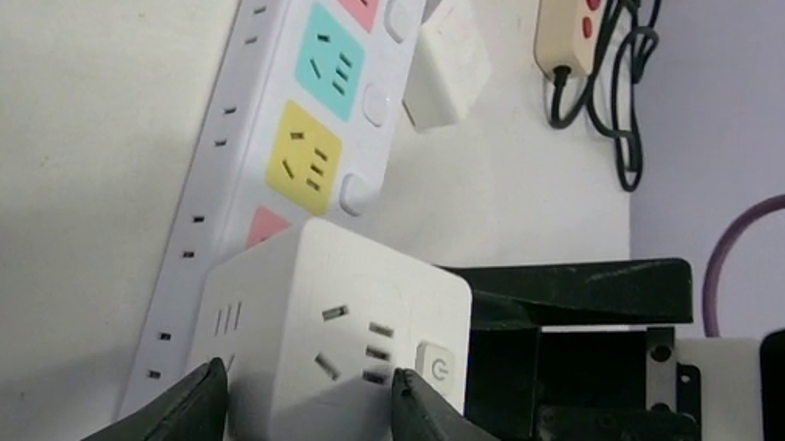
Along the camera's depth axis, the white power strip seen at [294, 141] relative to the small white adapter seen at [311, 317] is farther.
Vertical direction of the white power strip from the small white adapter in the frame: up
